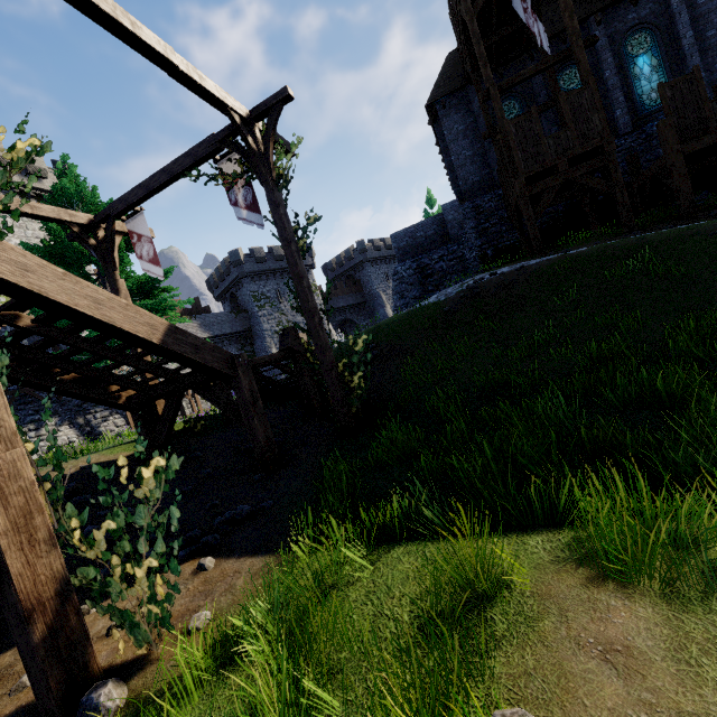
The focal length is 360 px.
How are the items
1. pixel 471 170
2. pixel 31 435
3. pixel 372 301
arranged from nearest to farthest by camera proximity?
pixel 471 170 → pixel 31 435 → pixel 372 301

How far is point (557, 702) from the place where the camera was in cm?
180

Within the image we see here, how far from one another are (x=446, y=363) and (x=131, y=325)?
7.21m

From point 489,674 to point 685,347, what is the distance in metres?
6.32

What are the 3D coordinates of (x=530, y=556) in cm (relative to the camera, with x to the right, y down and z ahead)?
(137, 158, 286)

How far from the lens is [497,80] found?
1952 cm

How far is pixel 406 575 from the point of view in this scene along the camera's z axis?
3.11 metres

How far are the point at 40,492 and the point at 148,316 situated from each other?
3437 mm

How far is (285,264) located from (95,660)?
4561 cm

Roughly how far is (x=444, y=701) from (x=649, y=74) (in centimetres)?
2586

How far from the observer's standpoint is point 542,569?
2684mm

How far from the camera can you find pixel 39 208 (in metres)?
9.02

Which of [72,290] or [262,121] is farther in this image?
[262,121]

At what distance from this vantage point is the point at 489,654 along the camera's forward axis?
217cm

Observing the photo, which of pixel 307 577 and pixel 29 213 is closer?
pixel 307 577

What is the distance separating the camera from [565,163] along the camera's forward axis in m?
13.0

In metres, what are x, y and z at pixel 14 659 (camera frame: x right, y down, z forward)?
(-3.41, 2.98, 3.55)

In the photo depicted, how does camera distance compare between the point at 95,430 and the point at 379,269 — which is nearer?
the point at 95,430

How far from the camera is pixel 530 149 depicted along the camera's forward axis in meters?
13.4

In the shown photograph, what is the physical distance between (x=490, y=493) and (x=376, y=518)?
4.25 ft

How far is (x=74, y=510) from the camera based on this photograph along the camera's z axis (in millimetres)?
3211

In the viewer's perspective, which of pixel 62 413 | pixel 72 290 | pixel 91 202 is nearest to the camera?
pixel 72 290

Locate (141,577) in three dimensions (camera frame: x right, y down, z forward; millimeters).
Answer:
(-1874, 1894, 3100)
